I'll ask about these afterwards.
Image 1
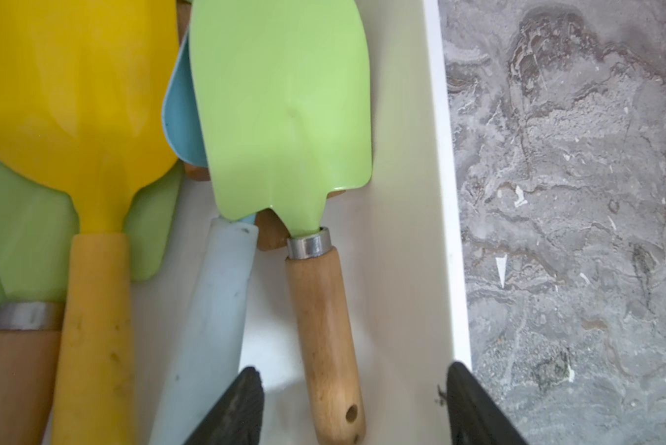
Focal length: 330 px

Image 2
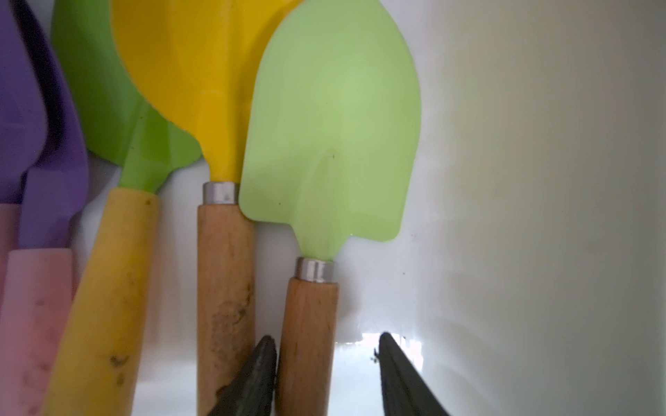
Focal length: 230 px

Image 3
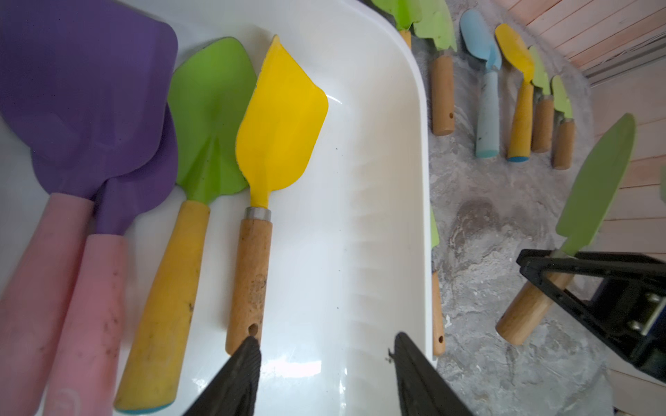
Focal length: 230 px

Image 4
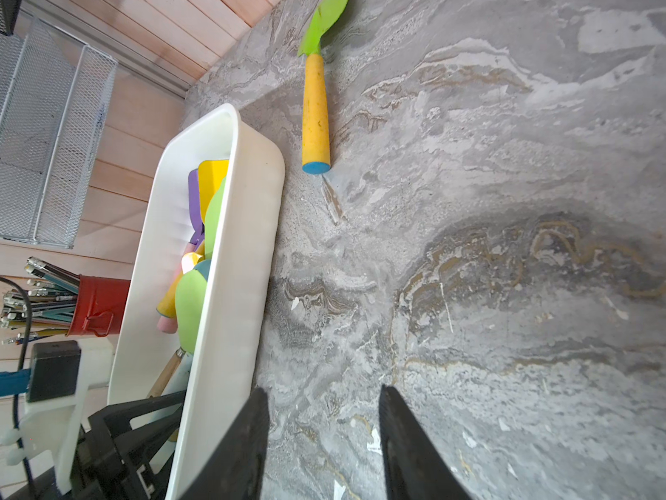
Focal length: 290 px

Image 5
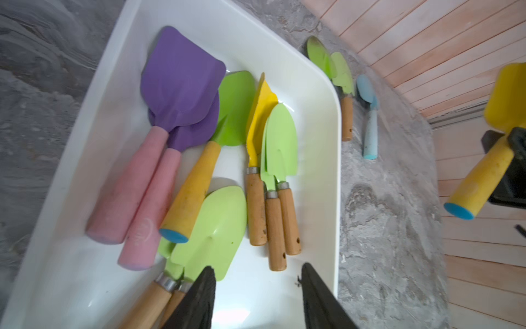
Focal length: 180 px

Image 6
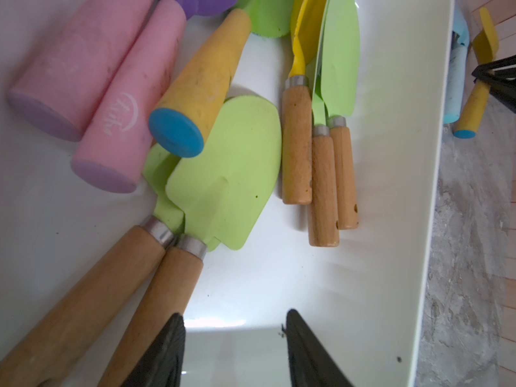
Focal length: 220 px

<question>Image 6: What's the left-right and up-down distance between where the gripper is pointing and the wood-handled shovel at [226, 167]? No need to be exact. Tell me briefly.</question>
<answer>That's 6 millimetres to the left and 44 millimetres up.</answer>
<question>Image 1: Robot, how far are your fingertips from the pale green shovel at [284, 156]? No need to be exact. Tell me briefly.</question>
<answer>I'd put it at 75 millimetres.</answer>
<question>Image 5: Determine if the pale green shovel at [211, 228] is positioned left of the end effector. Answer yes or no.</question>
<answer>yes</answer>
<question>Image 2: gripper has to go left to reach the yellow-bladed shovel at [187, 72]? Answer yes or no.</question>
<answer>yes</answer>
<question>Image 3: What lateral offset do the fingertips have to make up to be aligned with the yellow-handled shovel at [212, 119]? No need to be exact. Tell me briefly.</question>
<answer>Best guess: 79 millimetres to the left.</answer>
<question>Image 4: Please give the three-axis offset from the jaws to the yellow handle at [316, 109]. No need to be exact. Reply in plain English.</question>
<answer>11 millimetres to the left, 73 millimetres up and 208 millimetres forward in the hand's frame.</answer>
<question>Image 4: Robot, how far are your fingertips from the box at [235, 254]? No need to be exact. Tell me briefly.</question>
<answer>The fingertips are 172 millimetres from the box at [235, 254].</answer>
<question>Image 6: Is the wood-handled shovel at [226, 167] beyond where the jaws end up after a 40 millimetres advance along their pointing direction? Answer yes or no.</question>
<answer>yes</answer>
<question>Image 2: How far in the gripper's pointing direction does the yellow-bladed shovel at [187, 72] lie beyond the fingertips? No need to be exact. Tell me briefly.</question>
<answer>Approximately 33 millimetres.</answer>
